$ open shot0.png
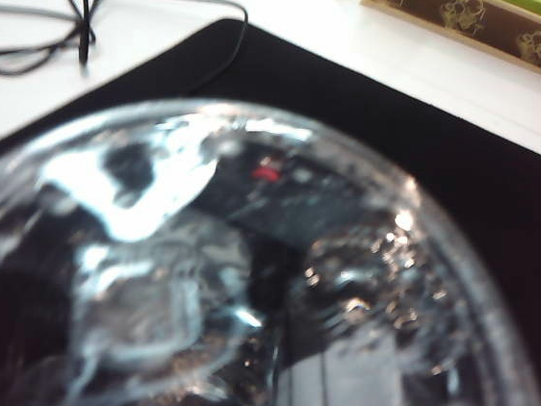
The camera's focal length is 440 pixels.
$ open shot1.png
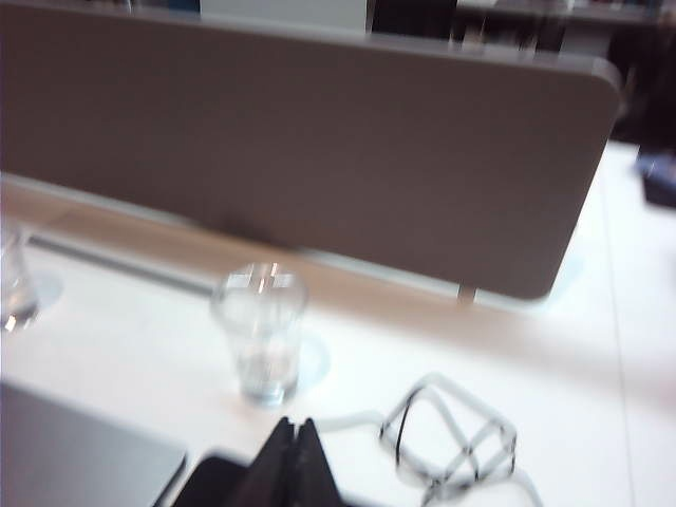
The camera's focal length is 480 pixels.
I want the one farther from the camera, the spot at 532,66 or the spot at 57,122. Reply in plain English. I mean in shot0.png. The more distant is the spot at 532,66.
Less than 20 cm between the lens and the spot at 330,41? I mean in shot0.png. No.
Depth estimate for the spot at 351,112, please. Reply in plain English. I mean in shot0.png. Its depth is about 29.3 cm.
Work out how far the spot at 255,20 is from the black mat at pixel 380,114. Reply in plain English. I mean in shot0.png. The distance is about 14.4 cm.
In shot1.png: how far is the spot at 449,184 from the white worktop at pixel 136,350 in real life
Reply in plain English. Roughly 43.6 cm in a straight line.
